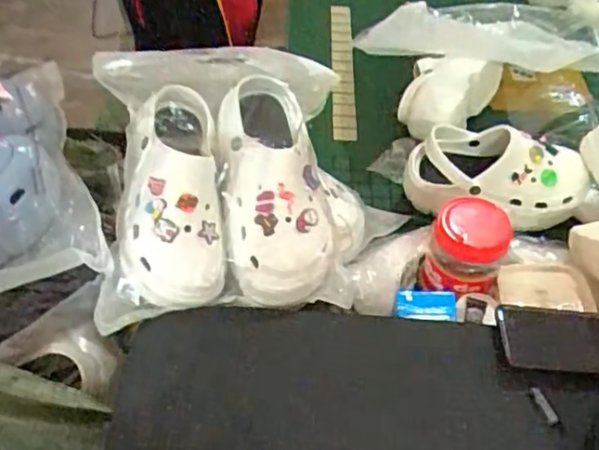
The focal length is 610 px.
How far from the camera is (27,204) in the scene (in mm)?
607

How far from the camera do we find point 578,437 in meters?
0.549

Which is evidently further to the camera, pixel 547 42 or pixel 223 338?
pixel 547 42

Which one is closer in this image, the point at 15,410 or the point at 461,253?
the point at 15,410

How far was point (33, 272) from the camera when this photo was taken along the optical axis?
0.614m

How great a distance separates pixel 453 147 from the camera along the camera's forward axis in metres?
0.838

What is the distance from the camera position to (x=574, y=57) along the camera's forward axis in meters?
0.932

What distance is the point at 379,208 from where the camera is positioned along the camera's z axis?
0.871 metres

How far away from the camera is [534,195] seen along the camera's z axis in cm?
81.2

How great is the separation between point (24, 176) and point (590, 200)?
71.2 centimetres

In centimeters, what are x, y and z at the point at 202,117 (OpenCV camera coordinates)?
(-11.3, -12.5, 70.9)

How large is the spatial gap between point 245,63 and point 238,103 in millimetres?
63

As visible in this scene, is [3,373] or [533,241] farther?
[533,241]

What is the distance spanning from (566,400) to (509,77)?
1.972 ft

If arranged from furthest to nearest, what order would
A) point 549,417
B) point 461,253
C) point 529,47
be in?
point 529,47
point 461,253
point 549,417

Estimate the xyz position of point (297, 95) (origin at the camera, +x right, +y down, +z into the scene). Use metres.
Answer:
(-0.002, -0.154, 0.722)

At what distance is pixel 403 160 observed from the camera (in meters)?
0.891

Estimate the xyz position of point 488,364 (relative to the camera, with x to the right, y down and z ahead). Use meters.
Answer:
(0.190, 0.141, 0.612)

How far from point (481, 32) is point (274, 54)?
12.61 inches

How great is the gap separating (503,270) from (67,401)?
1.710 feet

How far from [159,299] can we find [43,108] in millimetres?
267

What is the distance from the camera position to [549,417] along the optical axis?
0.569m

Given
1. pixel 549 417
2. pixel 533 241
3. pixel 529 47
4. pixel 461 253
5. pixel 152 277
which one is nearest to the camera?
pixel 549 417
